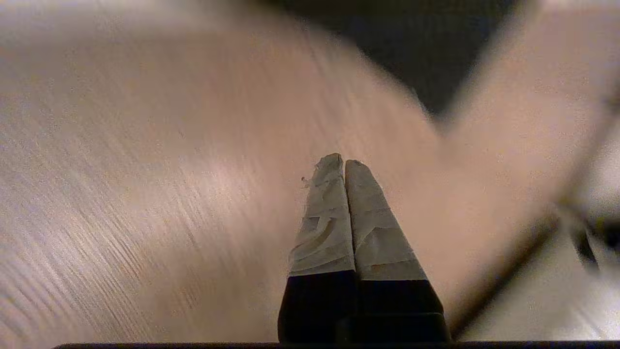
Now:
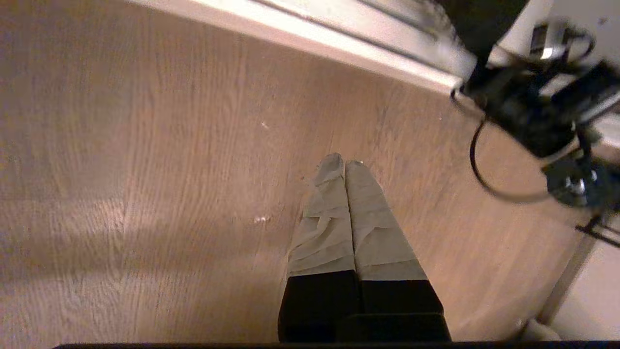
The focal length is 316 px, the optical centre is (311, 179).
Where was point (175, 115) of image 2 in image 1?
out of view
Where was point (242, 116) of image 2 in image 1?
[25, 177]
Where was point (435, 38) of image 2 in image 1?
out of view
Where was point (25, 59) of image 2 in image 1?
out of view
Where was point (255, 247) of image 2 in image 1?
[183, 322]
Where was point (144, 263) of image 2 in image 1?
out of view
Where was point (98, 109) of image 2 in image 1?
out of view
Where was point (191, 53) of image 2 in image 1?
out of view
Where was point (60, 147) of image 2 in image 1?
out of view
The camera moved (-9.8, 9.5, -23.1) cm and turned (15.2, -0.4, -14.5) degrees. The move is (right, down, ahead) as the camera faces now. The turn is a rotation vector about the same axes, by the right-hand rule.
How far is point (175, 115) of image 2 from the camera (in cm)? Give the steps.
Match in image 1: out of view, so can't triangulate
Estimated depth ≈ 39.5 cm
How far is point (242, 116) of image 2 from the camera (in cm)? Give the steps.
Match in image 1: (25, 177)
Lens distortion: small
Corrected for the turn = (25, 177) rotated by (-15.2, 0.4, 14.5) degrees = (27, 189)
Shift in x = 27 - 242 = -215 px
Pixels from centre = 27 - 311 = -284 px
Depth = (focal length · move right - pixels from centre · move ahead) / shift = (316 · (-9.8) - (-284) · (-23.1)) / (-215) = (-3096.8 - 6560.4) / (-215) = -9657.2 / (-215) = 44.9 cm
